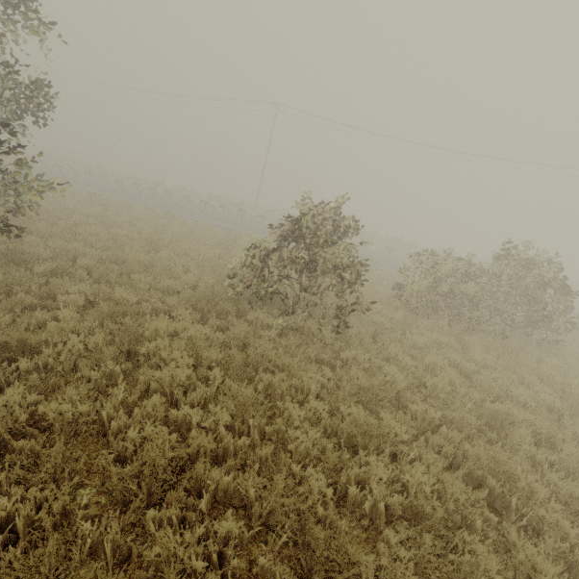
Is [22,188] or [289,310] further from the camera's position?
[289,310]

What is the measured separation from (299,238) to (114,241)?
7.33 metres

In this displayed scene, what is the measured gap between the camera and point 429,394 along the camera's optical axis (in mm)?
6747

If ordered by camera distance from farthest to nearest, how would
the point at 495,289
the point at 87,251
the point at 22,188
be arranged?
the point at 495,289, the point at 87,251, the point at 22,188

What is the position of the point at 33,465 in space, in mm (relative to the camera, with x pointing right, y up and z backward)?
(-2985, -2037, -3548)

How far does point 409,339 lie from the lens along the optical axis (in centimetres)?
914

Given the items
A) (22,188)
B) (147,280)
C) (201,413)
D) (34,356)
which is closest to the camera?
(201,413)

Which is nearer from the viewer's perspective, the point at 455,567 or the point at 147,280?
the point at 455,567

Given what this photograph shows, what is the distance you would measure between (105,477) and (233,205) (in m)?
32.5

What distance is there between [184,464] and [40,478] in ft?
4.99

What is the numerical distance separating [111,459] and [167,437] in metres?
0.73

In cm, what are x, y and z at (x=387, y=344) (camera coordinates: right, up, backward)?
(275, -155, -880)

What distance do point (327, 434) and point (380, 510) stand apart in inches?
51.7

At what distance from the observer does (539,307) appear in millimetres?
11291

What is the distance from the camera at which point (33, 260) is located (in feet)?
25.9

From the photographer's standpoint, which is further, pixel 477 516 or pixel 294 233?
pixel 294 233

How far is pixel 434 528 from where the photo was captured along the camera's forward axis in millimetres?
3815

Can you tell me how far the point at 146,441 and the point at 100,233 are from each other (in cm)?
1100

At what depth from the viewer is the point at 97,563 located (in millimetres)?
2757

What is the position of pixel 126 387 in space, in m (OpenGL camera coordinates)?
(-2.69, -1.60, -5.03)

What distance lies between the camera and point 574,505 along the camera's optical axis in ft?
14.5

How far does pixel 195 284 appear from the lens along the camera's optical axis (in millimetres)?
10288

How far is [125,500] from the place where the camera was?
3370 mm
